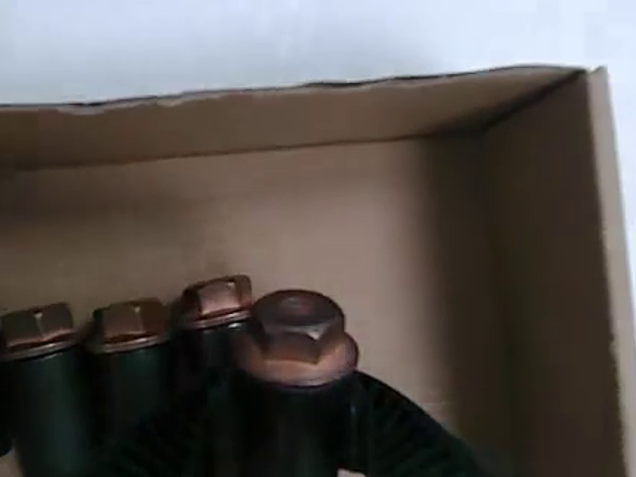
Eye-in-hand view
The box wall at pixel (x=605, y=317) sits 13.1cm from the camera.
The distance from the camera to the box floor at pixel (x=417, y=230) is 16.9cm.
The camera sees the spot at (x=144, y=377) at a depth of 14.2cm.
